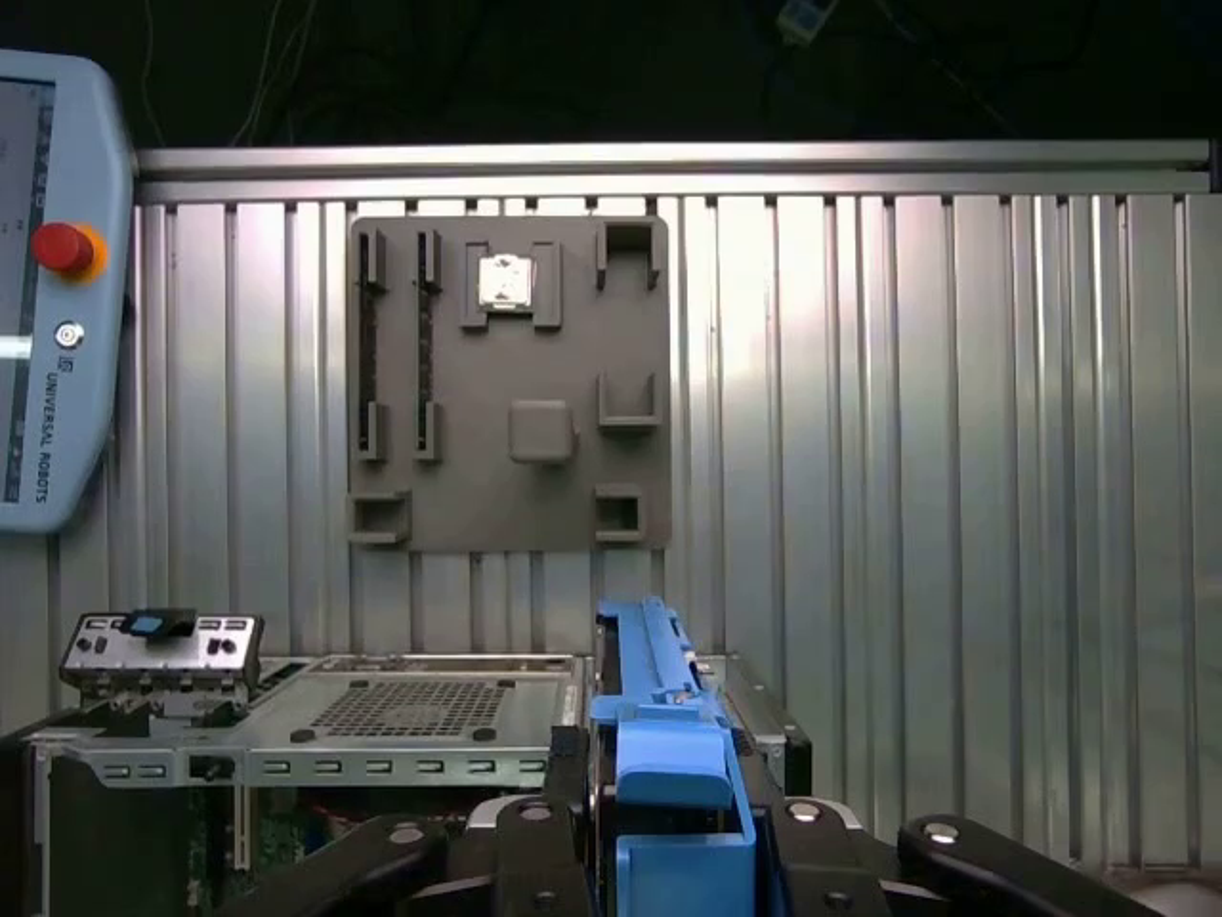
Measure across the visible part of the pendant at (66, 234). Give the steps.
Physical size ≈ 28.7 cm
Opposite edges: (66, 58), (66, 522)
Size in pixels = 522 - 58 = 464 px
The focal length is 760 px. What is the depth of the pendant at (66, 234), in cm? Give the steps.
Distance from the camera = focal length * physical size / size in pixels = 760 * 28.7 / 464 = 47.0 cm
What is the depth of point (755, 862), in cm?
11.3
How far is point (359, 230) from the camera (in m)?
0.47
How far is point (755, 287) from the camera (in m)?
0.50
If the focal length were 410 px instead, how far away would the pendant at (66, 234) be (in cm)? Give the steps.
Distance from the camera = focal length * physical size / size in pixels = 410 * 28.7 / 464 = 25.4 cm
